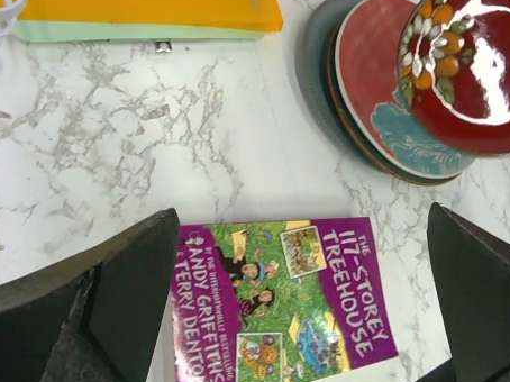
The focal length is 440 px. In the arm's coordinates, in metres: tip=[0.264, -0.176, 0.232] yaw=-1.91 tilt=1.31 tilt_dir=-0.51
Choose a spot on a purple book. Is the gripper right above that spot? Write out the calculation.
Purple book: pixel (279, 303)
Going straight down, the gripper lands at: (142, 284)
Gap right in the image ≈ 0.101 m
Gap up in the image ≈ -0.011 m
Image right, in the arm's axes = (cos(yaw), sin(yaw)) = (cos(-1.91), sin(-1.91)) = (-0.333, -0.943)
Image up, in the arm's axes = (-sin(yaw), cos(yaw)) = (0.943, -0.333)
Move = gap right × image right + gap up × image up = 0.101 × (-0.333, -0.943) + (-0.011) × (0.943, -0.333) = (-0.044, -0.092) m
Target = tip + move = (0.264, -0.176) + (-0.044, -0.092) = (0.220, -0.268) m
Distance to move = √((-0.044)² + (-0.092)²) = 0.102 m
Lined up (within 0.02 m)? 0.102 ≥ 0.02, so no
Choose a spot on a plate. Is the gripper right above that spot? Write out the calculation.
Plate: pixel (473, 39)
Going straight down, the gripper lands at: (142, 284)
Gap right in the image ≈ 0.203 m
Gap up in the image ≈ 0.194 m
Image right, in the arm's axes = (cos(yaw), sin(yaw)) = (cos(-1.91), sin(-1.91)) = (-0.333, -0.943)
Image up, in the arm's axes = (-sin(yaw), cos(yaw)) = (0.943, -0.333)
Move = gap right × image right + gap up × image up = 0.203 × (-0.333, -0.943) + 0.194 × (0.943, -0.333) = (0.115, -0.256) m
Target = tip + move = (0.264, -0.176) + (0.115, -0.256) = (0.379, -0.432) m
Distance to move = √(0.115² + (-0.256)²) = 0.281 m
Lined up (within 0.02 m)? 0.281 ≥ 0.02, so no
